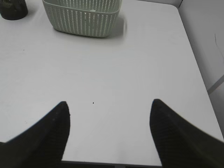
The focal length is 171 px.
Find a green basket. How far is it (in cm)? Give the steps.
Position in the image: (83, 15)
Endpoints: (48, 18), (116, 18)
Size in pixels = 116 - 48 = 68 px
Actual size ≈ 18.1 cm
Distance = focal length * actual size / size in pixels = 171 * 18.1 / 68 = 45.5 cm
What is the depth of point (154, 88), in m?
0.406
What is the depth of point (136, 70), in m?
0.436
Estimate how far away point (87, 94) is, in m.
0.377
